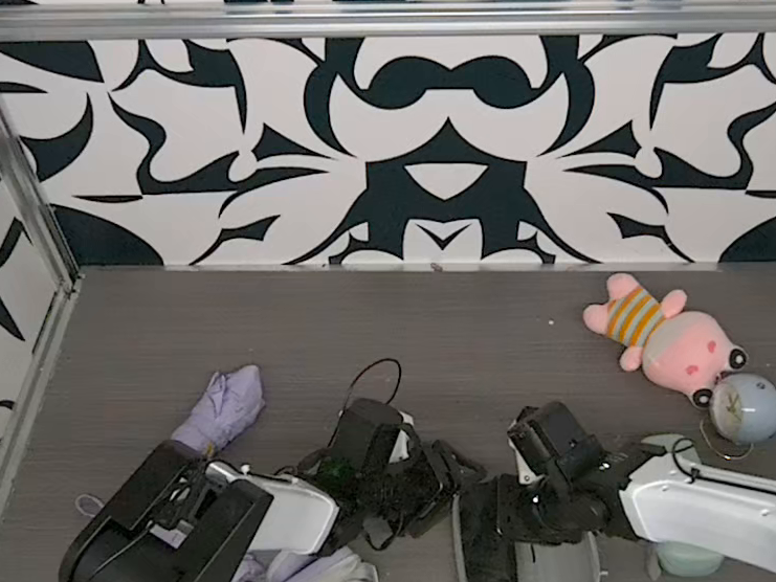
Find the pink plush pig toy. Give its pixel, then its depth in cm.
(688, 353), 104.8 cm
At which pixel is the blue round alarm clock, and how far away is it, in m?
(745, 409), 0.974 m
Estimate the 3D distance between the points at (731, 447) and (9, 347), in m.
1.005
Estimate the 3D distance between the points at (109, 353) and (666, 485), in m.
0.831
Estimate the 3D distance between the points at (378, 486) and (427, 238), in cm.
51.9
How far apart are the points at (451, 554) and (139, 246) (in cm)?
70.5
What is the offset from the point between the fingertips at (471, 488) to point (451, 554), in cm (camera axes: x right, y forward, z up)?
-2.6, -3.7, -7.0
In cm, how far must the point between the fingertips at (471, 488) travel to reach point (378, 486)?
16.4
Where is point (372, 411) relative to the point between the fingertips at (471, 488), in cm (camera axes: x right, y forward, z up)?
-11.3, -14.9, 10.4
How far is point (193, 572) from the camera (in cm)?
51.2
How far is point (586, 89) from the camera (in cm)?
105.2
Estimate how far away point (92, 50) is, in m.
0.997
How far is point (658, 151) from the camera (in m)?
1.125
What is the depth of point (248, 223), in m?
1.198
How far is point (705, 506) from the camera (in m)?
0.589
